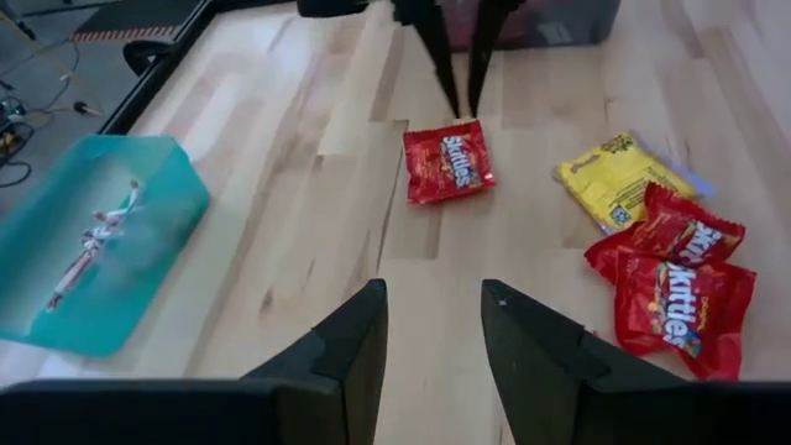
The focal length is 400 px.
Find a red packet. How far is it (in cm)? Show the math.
Position in the image: (449, 168)
Edges: (408, 169), (487, 156)
Size in pixels = √((487 - 408)² + (169 - 156)²) = 80 px
Real size ≈ 6.6 cm
Distance from the camera = focal length · real size / size in pixels = 400 · 6.6 / 80 = 33.0 cm
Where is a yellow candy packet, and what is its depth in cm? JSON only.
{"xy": [606, 177], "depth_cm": 28.9}
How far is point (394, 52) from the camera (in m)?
0.465
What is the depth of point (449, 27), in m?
0.418
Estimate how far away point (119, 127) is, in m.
0.482
